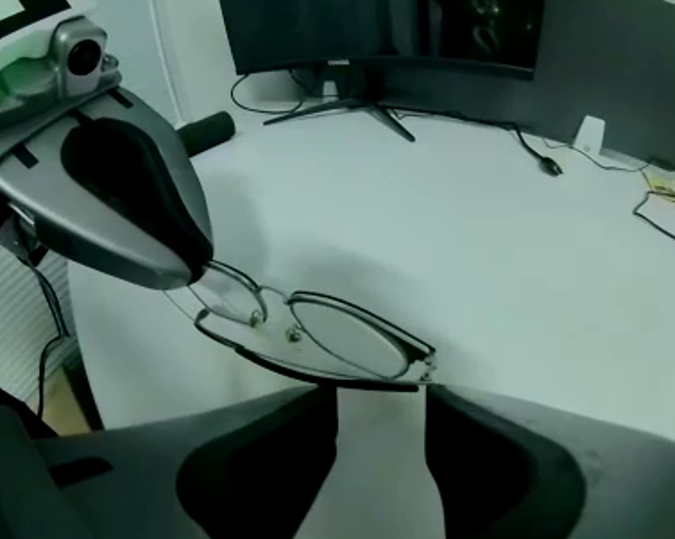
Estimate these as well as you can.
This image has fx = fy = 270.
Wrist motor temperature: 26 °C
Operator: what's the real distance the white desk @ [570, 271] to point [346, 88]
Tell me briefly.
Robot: The estimated distance from point [346, 88] to the white desk @ [570, 271] is 57.9 centimetres.
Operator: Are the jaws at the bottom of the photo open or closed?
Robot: Partly open
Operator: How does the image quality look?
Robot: Slightly blurry with a greenish tint
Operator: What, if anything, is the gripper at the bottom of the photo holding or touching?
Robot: Possibly the edge of the glasses
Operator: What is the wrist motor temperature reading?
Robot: The wrist motor temperature is 26 °C.
